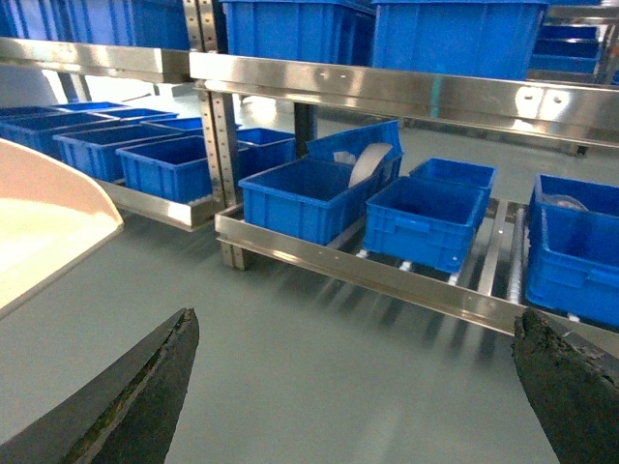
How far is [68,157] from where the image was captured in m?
1.816

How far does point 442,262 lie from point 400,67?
568 mm

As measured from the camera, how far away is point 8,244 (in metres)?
0.265

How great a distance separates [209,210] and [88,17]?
2.553 feet

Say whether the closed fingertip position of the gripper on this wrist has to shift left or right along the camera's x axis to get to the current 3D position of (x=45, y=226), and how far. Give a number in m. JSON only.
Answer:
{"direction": "left", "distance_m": 0.206}

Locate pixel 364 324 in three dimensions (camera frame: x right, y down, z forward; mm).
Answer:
(177, 328, 1474)

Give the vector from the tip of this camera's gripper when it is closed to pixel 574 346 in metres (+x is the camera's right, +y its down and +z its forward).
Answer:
(0.056, 0.005, -0.003)

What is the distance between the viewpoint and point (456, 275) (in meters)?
1.172

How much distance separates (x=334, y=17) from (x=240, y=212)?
2.542 ft

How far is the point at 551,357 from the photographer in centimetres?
8.4

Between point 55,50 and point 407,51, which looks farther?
point 55,50

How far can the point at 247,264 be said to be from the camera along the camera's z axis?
1759mm

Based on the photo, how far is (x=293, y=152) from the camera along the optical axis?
6.661ft

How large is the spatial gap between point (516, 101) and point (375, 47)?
33.9 centimetres

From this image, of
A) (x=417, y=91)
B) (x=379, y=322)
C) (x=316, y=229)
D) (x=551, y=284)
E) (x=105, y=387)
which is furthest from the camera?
(x=379, y=322)

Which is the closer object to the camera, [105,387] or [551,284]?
[105,387]

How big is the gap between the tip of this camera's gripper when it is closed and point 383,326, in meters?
1.415

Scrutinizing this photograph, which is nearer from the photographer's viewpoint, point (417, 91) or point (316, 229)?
point (417, 91)

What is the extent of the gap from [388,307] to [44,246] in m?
1.387

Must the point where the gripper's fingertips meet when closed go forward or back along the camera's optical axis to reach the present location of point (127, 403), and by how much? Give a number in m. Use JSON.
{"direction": "back", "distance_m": 0.033}

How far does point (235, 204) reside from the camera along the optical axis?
1.534 meters

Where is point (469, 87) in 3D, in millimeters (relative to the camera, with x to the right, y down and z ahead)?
(319, -318, 812)

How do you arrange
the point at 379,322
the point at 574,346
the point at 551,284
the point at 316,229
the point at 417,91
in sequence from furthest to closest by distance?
1. the point at 379,322
2. the point at 316,229
3. the point at 551,284
4. the point at 417,91
5. the point at 574,346

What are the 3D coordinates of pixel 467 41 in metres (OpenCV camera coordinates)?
(0.319, -0.420, 0.819)

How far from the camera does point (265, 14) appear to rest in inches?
39.95

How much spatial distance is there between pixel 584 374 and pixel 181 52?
1.406m

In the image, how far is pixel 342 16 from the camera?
3.170 feet
